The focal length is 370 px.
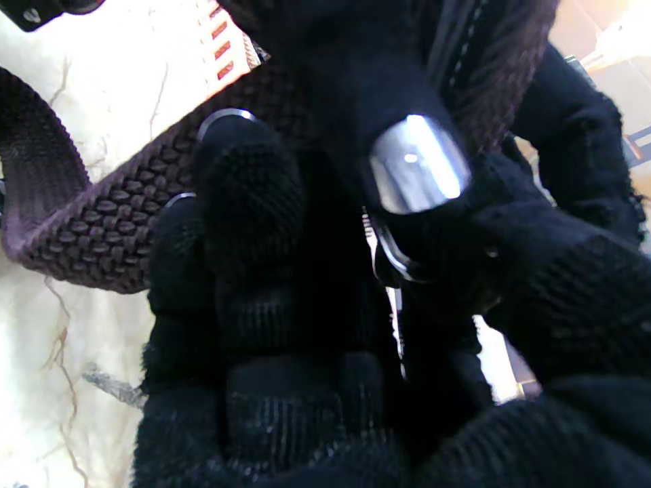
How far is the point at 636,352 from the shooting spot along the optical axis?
54 millimetres

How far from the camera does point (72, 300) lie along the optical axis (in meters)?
0.20

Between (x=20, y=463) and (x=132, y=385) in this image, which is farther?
(x=132, y=385)

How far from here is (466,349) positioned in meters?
0.11

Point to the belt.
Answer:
(97, 224)

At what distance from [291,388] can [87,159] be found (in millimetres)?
219

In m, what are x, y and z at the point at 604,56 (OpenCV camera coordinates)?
(0.369, -0.249, 0.457)

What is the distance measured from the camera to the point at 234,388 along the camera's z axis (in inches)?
3.38

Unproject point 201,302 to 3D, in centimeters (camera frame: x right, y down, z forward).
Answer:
(-3.1, 1.5, 9.5)

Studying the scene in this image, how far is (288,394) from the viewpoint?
0.08 m

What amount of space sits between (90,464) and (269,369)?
6.04 inches

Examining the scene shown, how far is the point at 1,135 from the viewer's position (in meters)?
0.19

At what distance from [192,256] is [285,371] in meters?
0.04

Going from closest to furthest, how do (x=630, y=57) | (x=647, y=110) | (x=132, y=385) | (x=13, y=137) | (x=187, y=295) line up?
(x=187, y=295), (x=13, y=137), (x=132, y=385), (x=647, y=110), (x=630, y=57)

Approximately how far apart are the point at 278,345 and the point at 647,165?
0.45 meters

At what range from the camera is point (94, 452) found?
182 millimetres

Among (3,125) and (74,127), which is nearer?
(3,125)

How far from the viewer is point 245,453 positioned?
8.0 cm
